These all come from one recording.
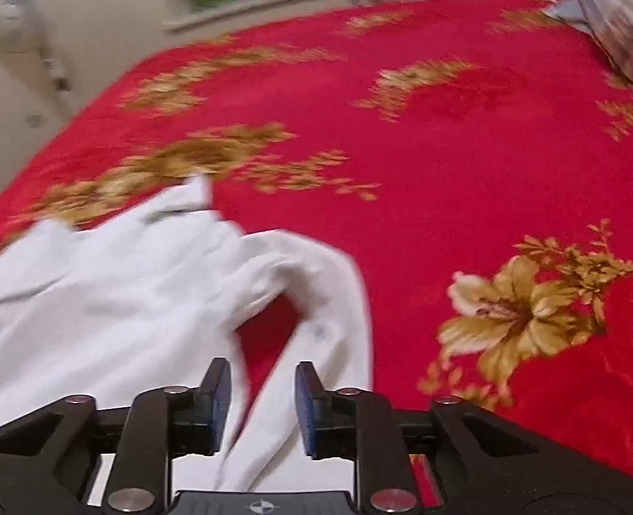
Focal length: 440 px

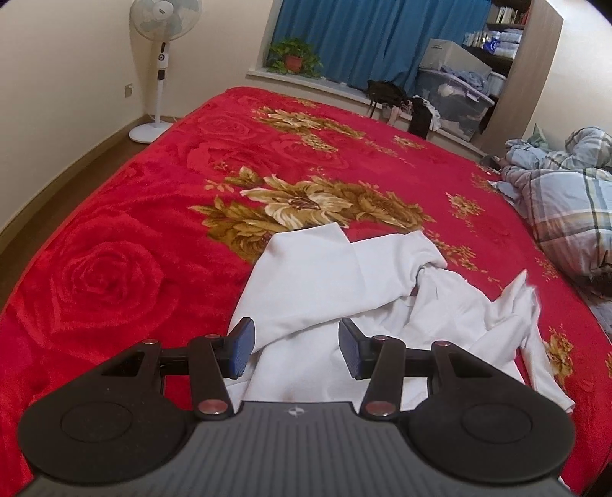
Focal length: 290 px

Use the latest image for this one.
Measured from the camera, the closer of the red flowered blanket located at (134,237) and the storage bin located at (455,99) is the red flowered blanket.
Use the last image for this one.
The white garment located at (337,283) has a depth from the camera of 0.325 meters.
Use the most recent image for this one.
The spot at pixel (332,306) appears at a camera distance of 0.299 meters.
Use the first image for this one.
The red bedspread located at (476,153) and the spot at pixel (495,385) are 0.342 meters apart.
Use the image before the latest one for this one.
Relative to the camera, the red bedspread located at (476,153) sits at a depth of 0.545 meters.
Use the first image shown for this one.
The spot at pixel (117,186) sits 0.671 meters from the camera.
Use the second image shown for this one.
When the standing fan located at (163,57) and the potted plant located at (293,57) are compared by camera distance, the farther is the potted plant.
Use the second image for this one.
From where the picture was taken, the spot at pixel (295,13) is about 1.781 meters away.
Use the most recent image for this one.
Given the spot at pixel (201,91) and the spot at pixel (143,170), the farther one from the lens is the spot at pixel (201,91).
